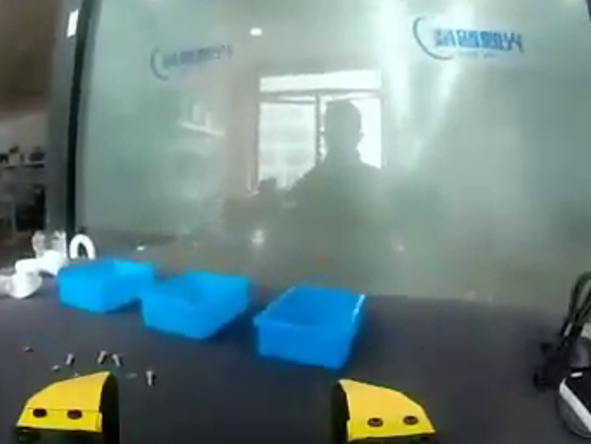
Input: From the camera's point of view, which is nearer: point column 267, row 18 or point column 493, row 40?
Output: It looks like point column 493, row 40 is nearer.
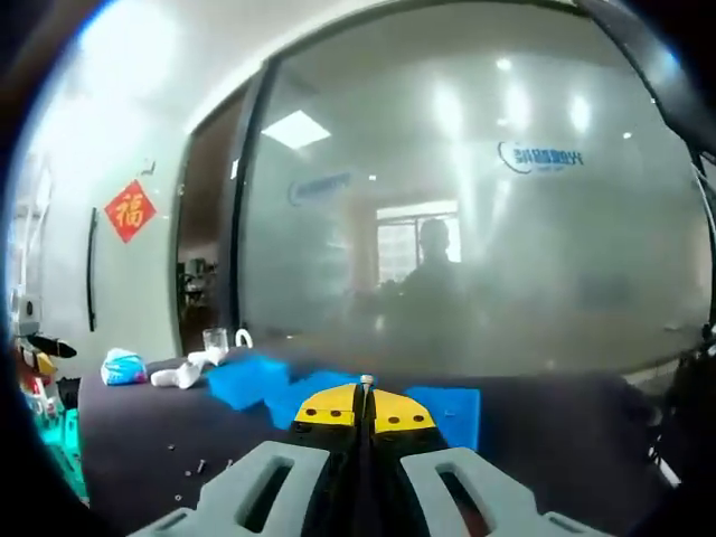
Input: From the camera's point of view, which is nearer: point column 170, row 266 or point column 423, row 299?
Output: It looks like point column 423, row 299 is nearer.
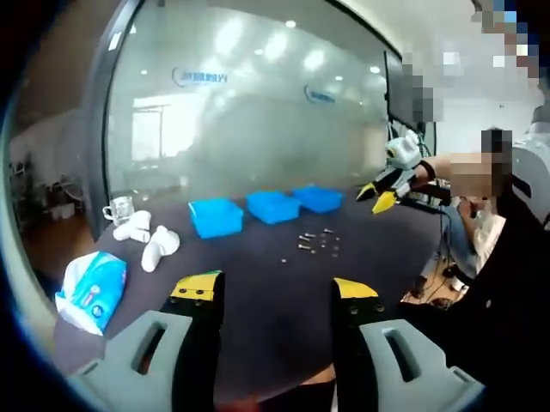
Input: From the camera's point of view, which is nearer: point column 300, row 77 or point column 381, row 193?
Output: It looks like point column 381, row 193 is nearer.
